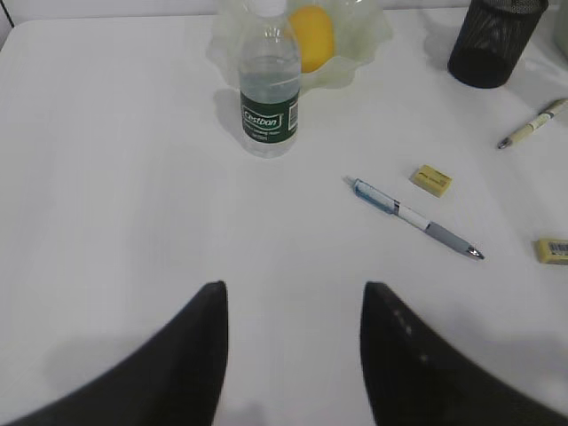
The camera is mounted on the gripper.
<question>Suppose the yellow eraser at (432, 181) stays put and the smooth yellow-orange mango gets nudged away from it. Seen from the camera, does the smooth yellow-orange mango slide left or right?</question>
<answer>left</answer>
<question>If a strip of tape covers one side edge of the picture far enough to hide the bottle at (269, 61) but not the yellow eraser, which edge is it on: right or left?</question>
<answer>left</answer>
